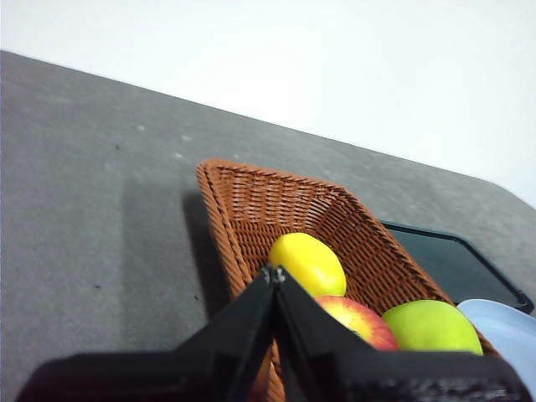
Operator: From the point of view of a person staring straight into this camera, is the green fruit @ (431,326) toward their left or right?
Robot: Left.
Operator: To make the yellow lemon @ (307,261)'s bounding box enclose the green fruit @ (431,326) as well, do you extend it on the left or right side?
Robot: Right.
